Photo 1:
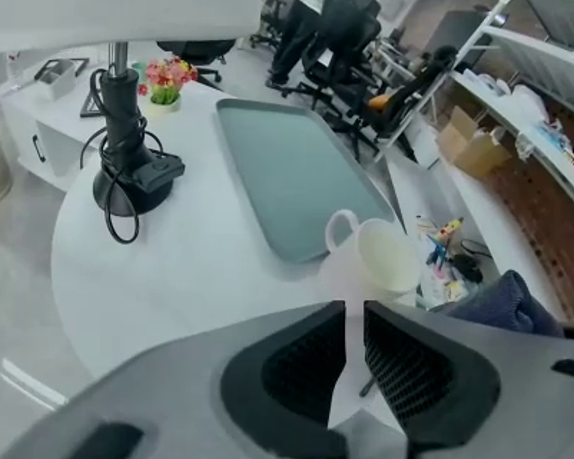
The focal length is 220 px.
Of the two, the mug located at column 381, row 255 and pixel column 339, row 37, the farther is pixel column 339, row 37.
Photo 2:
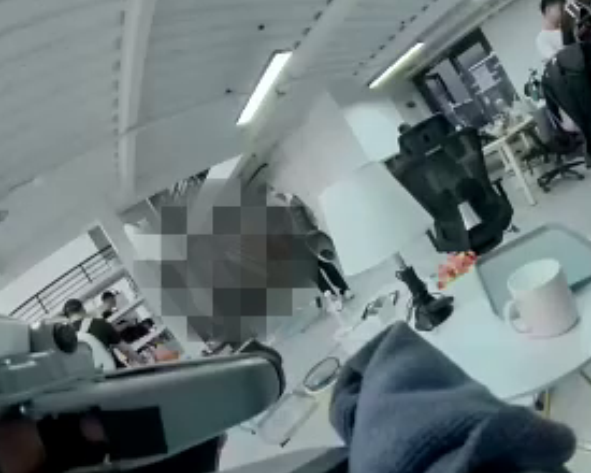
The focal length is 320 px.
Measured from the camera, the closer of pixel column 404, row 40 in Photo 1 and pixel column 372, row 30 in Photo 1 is pixel column 372, row 30 in Photo 1.
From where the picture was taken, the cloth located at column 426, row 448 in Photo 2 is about 2.5 inches away.
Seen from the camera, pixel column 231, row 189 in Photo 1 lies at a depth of 11.5 inches.
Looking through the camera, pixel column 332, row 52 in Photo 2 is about 160.1 inches away.
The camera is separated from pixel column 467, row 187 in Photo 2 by 65.7 inches.
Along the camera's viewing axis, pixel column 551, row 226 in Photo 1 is 26.3 inches out.
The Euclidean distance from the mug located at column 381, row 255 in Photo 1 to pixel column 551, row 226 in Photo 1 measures 58.4 inches.
